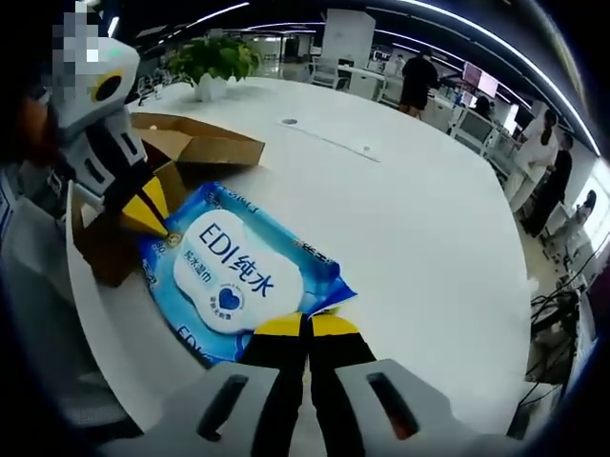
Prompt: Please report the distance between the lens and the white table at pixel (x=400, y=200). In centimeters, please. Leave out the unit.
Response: 30.8

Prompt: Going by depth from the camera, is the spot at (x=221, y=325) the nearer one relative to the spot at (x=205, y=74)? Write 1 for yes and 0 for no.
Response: 1

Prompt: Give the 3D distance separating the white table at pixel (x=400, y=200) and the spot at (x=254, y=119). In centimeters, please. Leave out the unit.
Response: 42.6

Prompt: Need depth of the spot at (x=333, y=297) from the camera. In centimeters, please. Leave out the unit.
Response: 12.0

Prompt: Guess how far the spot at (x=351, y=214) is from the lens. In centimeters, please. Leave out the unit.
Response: 27.3

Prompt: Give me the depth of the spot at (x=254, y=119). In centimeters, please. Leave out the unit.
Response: 48.2

